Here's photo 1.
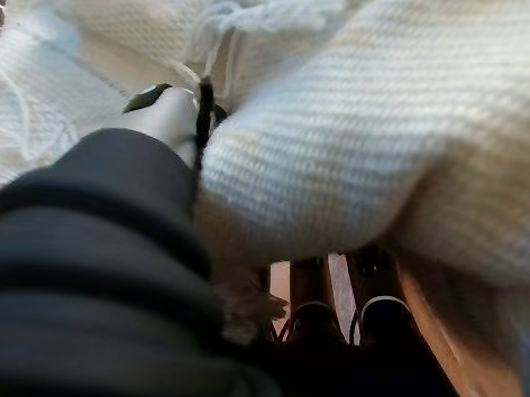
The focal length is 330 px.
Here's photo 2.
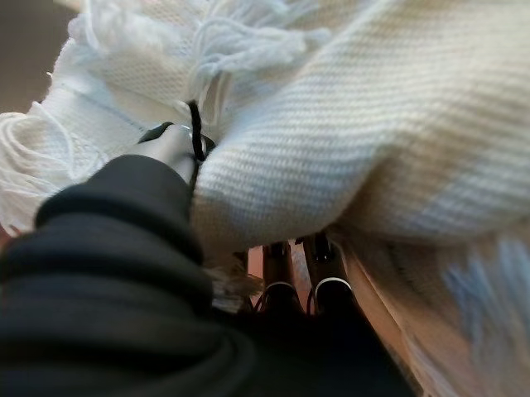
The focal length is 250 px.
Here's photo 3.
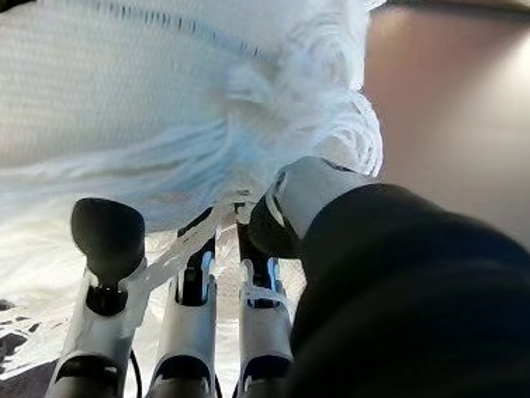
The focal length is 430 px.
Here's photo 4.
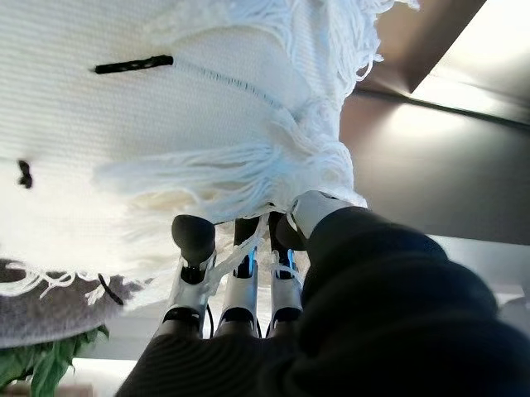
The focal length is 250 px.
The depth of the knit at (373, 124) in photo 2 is 61 mm.
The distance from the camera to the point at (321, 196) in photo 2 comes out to 68 mm.
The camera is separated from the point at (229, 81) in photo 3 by 141 mm.
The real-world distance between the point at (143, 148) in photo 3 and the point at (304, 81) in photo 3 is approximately 60 mm.
